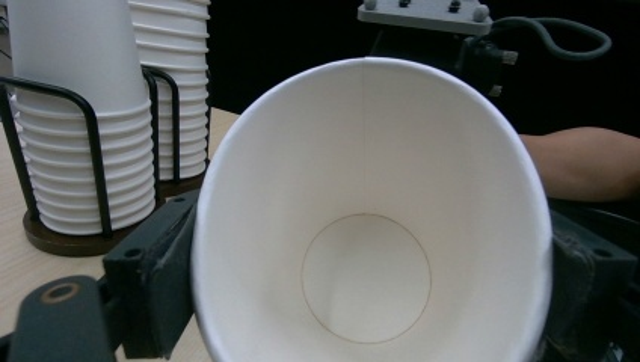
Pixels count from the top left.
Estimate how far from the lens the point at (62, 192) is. Roughly 239 mm.
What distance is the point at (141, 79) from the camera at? Roughly 255 mm.
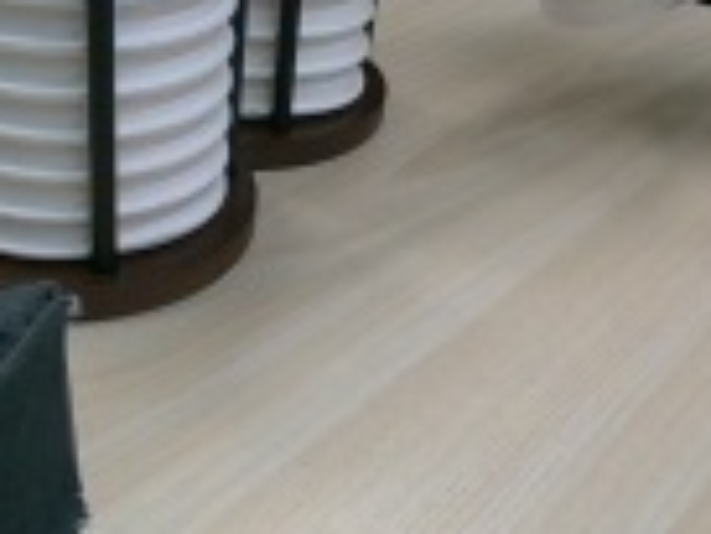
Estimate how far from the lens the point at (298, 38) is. Roughly 370 mm.
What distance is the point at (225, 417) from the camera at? Roughly 279 mm.
